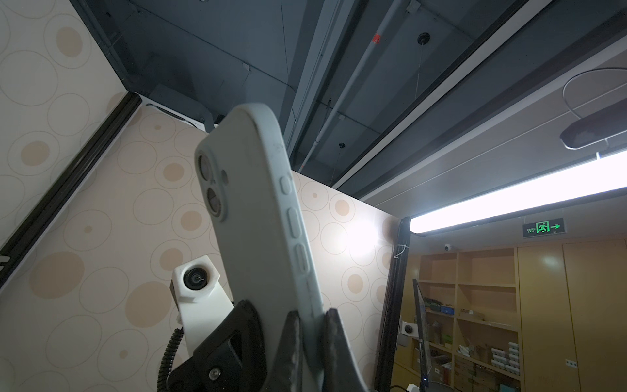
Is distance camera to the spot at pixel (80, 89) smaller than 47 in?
Yes
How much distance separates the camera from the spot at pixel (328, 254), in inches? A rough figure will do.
30
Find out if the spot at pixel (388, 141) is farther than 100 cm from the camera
Yes
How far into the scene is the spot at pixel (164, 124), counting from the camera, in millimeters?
728
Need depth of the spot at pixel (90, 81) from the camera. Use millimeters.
575
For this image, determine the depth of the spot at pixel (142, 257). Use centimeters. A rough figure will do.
61
